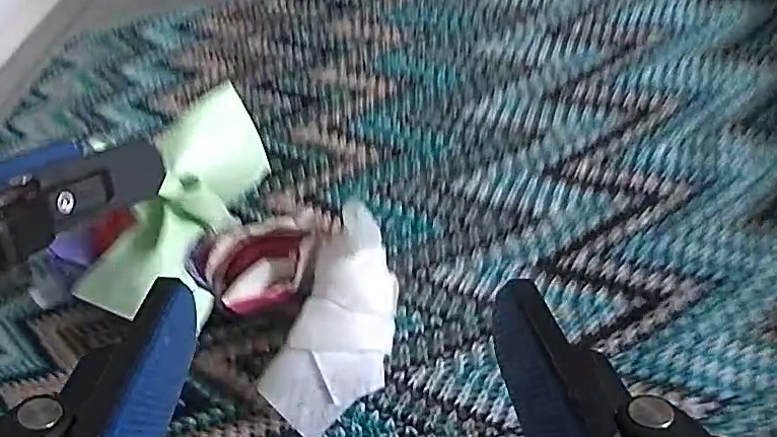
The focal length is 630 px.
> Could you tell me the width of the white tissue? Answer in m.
Approximately 0.033 meters.
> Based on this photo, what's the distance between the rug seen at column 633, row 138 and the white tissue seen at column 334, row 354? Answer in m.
Approximately 0.144 meters.
